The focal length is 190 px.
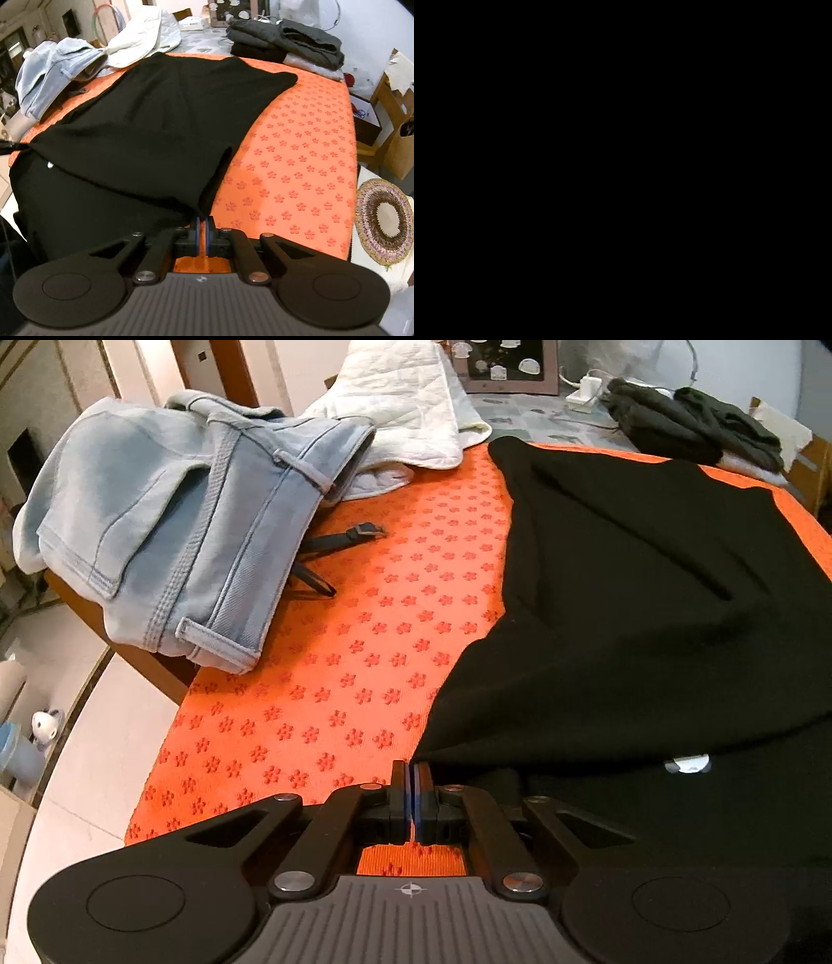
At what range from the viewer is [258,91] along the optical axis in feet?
1.100

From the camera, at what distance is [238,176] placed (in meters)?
0.231

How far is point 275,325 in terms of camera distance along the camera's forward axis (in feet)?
0.115

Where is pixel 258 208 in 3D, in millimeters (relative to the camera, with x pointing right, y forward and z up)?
(59, 203, -36)

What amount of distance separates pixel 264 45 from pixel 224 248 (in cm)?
53.5

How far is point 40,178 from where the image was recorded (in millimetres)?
267

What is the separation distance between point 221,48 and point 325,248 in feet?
2.098

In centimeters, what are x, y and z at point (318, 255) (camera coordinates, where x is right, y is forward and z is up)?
(4.6, 6.4, -3.2)

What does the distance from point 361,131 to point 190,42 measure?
2.794 feet

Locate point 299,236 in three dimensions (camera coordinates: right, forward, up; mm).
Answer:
(98, 177, -64)

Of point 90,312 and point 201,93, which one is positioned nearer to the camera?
point 90,312

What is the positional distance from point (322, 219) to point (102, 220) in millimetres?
246

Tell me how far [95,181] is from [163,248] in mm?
208

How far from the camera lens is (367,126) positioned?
628 mm

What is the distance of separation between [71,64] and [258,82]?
1.880 feet

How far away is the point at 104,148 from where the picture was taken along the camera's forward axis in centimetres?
27.3

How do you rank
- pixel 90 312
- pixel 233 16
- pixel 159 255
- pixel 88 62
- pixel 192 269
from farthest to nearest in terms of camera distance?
pixel 233 16
pixel 88 62
pixel 192 269
pixel 159 255
pixel 90 312

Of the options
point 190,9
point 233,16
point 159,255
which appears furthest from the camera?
point 190,9

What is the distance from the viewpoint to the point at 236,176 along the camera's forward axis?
231mm

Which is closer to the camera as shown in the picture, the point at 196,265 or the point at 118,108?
the point at 196,265

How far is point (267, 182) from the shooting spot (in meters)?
0.221

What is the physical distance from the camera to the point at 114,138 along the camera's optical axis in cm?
28.5

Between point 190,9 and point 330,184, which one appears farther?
point 190,9
